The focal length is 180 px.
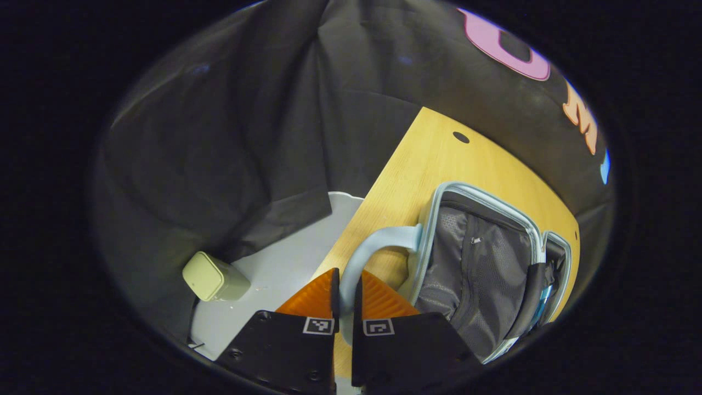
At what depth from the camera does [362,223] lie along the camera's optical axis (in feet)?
0.71

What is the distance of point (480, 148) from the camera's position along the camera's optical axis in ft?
1.22

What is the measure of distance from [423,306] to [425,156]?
294 millimetres

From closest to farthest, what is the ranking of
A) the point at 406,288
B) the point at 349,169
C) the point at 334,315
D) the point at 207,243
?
the point at 334,315 < the point at 406,288 < the point at 207,243 < the point at 349,169

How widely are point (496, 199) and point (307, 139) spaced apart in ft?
1.99

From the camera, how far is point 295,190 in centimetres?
74.4

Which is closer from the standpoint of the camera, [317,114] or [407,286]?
[407,286]

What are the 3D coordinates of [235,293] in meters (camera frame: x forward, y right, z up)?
(0.574, -0.539, -0.488)

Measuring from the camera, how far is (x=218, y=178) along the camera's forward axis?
0.38m

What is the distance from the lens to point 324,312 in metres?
0.08

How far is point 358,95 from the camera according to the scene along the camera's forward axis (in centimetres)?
48.9

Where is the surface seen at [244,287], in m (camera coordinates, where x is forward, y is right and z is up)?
(0.641, -0.519, -0.477)

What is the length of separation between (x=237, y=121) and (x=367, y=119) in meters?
0.44

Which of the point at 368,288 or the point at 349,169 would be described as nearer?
the point at 368,288

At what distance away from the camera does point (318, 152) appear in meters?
0.68

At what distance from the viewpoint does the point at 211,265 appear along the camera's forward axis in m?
0.45

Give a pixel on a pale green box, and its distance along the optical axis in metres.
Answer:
(211,277), 0.432 metres

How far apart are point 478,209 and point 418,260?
0.424 feet

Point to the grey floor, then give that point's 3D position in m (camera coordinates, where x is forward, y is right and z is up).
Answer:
(285, 258), at (0.833, -0.343, -0.338)
